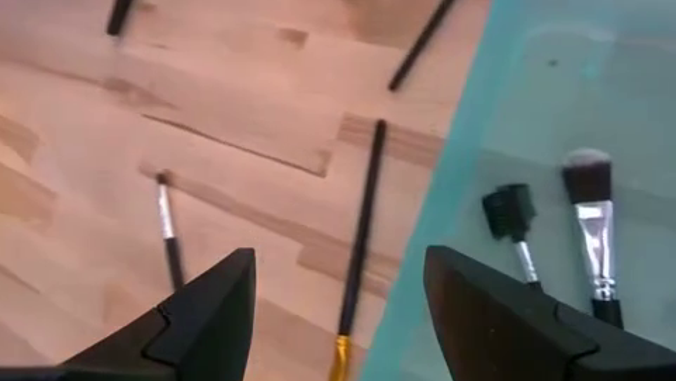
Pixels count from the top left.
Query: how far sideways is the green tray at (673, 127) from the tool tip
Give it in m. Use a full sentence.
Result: Lining my fingers up with the green tray at (673, 127) takes a sideways move of 0.162 m right.
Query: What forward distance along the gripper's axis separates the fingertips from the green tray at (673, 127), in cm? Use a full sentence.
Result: Looking down the gripper's axis, the fingertips are behind the green tray at (673, 127) by 11.5 cm.
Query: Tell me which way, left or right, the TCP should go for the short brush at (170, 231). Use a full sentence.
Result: Relative to the end effector, the short brush at (170, 231) falls on the left.
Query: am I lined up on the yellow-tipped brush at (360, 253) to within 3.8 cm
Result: No
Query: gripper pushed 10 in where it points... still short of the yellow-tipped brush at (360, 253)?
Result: No
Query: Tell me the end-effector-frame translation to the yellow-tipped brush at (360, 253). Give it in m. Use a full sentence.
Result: It's 0.021 m right, 0.074 m down and 0.148 m forward in the gripper's frame.
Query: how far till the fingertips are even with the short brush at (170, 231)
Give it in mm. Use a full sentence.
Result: Measured along the approach axis, the fingertips are short of the short brush at (170, 231) by 211 mm.
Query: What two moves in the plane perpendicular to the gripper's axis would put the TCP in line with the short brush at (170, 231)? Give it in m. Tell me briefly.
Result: Shift 0.111 m left and 0.089 m down.
